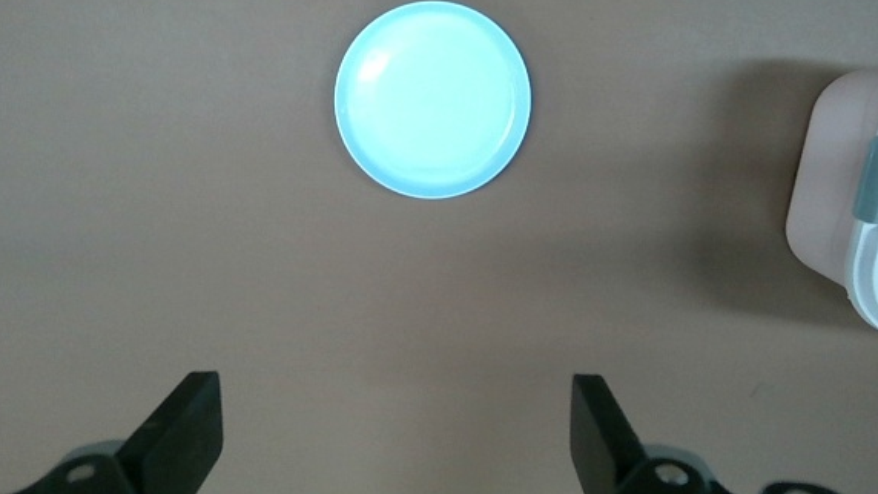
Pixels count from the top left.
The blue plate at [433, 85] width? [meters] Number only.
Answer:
0.18
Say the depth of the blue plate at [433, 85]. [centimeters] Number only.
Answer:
57
